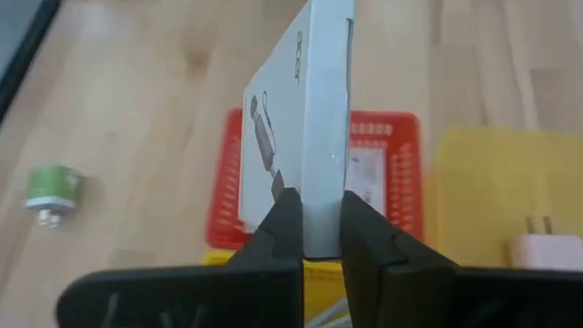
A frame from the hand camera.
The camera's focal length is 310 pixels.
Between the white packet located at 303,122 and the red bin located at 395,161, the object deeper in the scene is the red bin.
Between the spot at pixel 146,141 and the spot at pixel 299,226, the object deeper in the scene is the spot at pixel 146,141.
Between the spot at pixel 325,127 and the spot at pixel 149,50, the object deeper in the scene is the spot at pixel 149,50.
